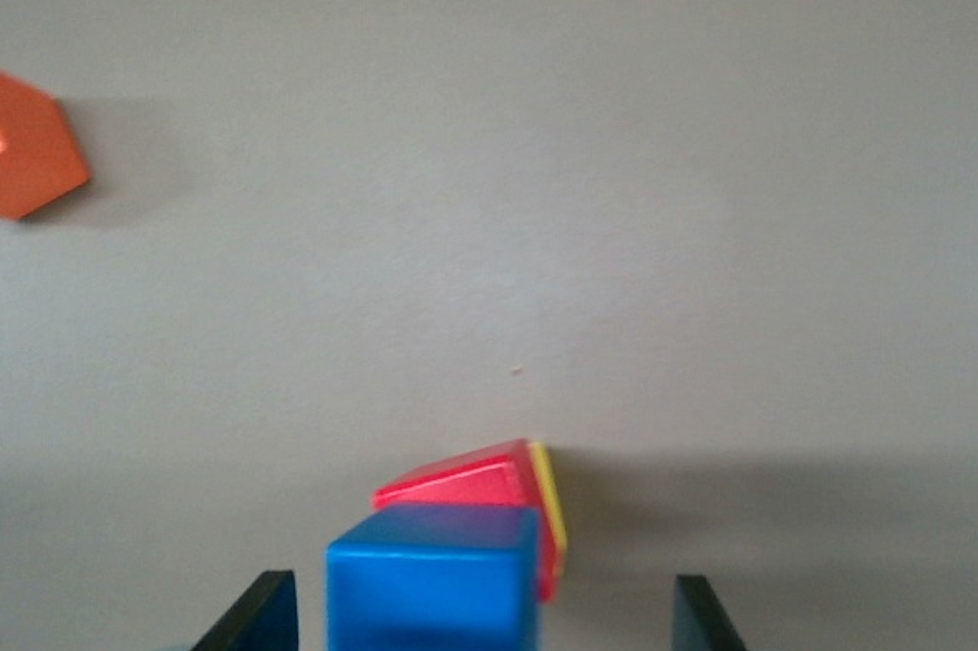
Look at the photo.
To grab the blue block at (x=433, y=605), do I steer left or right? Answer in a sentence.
Relative to the end effector, the blue block at (x=433, y=605) falls on the left.
